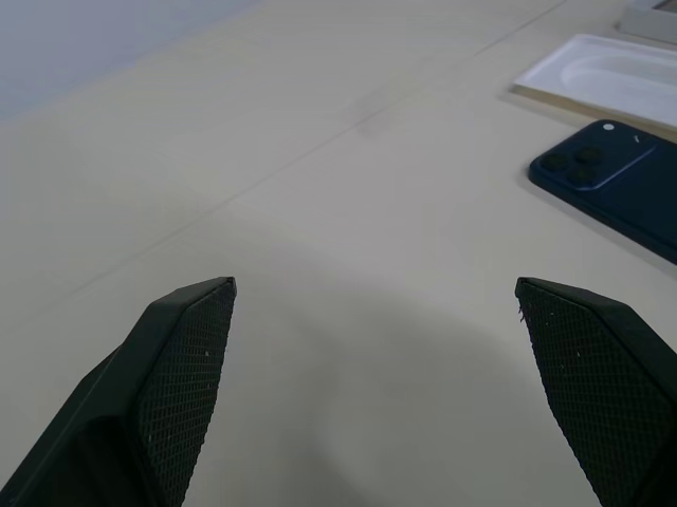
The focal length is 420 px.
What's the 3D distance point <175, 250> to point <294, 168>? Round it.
10 cm
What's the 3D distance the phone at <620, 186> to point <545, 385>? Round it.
19 cm
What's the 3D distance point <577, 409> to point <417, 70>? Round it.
35 cm
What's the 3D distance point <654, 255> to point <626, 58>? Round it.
19 cm
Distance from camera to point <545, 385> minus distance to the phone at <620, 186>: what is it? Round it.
-14 cm
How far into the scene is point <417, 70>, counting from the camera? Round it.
37 cm
